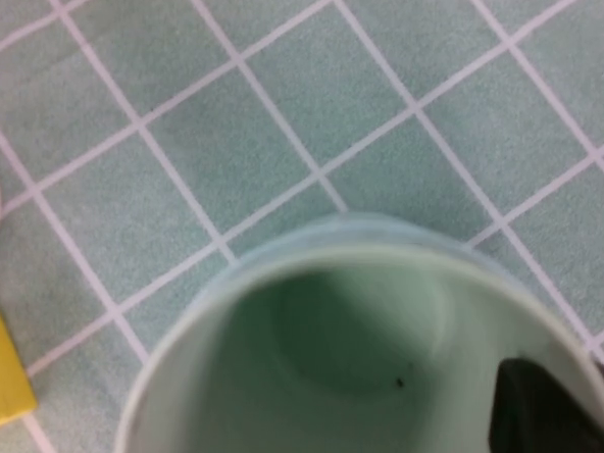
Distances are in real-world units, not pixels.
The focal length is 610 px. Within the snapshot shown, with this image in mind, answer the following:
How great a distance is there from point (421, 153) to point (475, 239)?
0.113 feet

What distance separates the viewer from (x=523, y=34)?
219 millimetres

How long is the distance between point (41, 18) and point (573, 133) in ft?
0.619

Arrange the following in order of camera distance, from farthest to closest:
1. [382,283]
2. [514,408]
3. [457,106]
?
[457,106], [382,283], [514,408]

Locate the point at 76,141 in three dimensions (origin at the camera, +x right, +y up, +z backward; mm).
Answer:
(-76, 29, -208)

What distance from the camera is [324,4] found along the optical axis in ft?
0.718

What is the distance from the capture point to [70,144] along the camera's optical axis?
0.683 feet

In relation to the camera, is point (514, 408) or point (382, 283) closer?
point (514, 408)

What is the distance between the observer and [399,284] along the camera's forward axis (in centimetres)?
19.2

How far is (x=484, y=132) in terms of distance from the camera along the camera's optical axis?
0.214m

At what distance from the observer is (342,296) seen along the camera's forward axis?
19.5 centimetres

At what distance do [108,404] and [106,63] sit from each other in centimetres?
11.4

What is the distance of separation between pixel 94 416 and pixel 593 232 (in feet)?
0.580

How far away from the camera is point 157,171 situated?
207 millimetres

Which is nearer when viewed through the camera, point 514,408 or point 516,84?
point 514,408

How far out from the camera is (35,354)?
19.7 centimetres

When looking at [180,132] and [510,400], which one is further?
[180,132]

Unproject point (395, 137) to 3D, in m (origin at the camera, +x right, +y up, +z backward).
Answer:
(0.032, 0.031, -0.212)

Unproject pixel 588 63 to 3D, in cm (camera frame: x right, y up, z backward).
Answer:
(10.0, 5.7, -21.9)

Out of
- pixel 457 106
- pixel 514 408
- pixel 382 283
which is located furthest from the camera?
pixel 457 106

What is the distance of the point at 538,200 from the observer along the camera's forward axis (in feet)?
0.702

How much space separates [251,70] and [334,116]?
0.107ft

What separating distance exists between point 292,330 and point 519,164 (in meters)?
0.097
